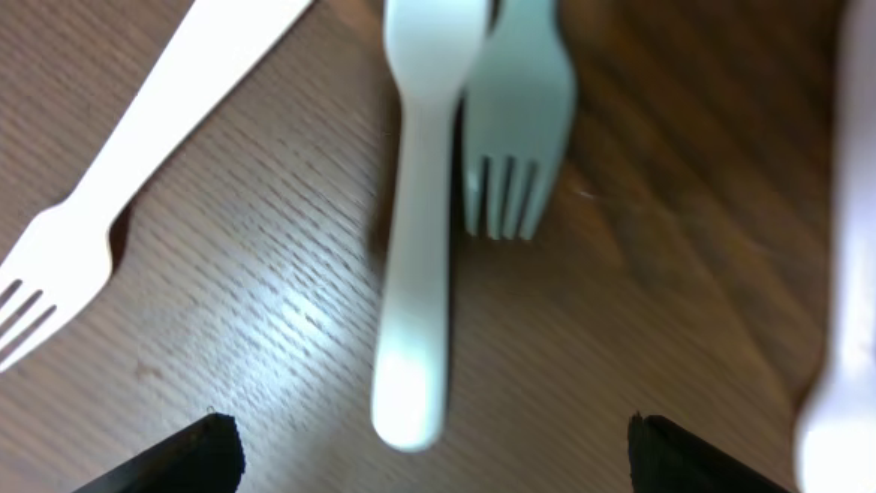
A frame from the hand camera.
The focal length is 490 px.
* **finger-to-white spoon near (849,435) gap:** 143 millimeters
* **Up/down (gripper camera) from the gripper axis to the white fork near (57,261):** Up
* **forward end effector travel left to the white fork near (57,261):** 61 millimeters
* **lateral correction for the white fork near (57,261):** Left
